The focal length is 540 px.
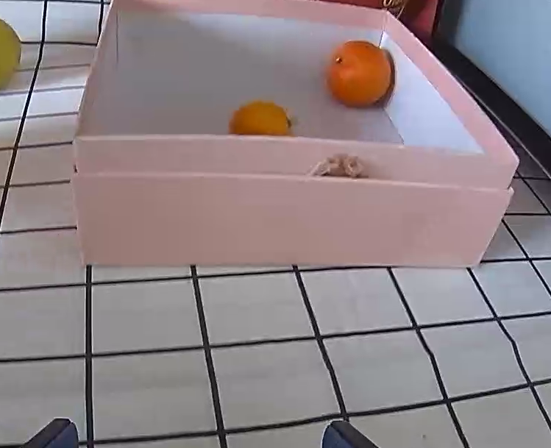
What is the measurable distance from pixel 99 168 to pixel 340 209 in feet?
0.34

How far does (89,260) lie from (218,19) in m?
0.21

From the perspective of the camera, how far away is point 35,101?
1.149ft

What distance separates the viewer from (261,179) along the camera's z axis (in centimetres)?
22.2

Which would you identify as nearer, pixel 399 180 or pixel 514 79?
pixel 399 180

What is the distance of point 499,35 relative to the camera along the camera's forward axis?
377mm

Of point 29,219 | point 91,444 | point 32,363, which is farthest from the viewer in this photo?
point 29,219

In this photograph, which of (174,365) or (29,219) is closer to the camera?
(174,365)

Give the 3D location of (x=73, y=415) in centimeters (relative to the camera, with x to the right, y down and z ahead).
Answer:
(-7.3, 6.9, 18.2)

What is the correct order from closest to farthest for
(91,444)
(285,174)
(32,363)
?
(91,444) < (32,363) < (285,174)

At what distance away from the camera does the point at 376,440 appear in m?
0.19

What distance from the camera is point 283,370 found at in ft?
0.70

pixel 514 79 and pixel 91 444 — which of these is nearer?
pixel 91 444

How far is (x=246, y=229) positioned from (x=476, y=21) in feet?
0.97

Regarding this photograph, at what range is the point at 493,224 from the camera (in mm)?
258

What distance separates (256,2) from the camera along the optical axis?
1.184 feet

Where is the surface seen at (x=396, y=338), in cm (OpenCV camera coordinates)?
(5.4, 4.9, 23.5)

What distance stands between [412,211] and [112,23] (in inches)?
8.25

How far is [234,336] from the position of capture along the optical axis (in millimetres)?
222

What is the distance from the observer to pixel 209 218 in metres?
0.23

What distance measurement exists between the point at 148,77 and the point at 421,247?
228 mm

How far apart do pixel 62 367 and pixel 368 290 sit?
14.1 cm

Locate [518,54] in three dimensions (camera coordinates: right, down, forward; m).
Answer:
(0.178, -0.126, 0.358)
